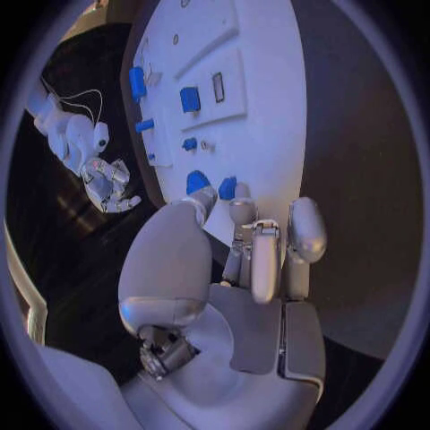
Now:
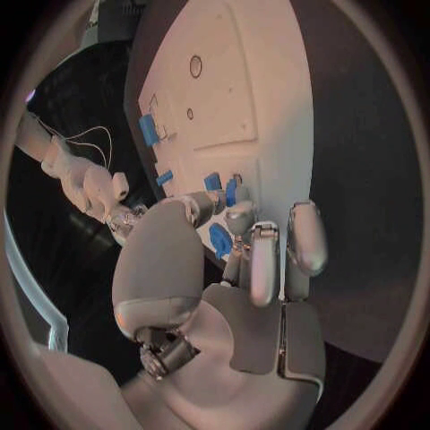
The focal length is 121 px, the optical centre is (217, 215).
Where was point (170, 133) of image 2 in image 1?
[155, 71]
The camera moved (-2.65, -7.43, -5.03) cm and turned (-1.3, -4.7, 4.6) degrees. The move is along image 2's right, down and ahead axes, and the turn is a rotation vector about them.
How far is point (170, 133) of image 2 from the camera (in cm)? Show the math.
Same point in image 1: (155, 71)
Lens distortion: too large to triangulate
Depth by eye ≈ 18.5 cm
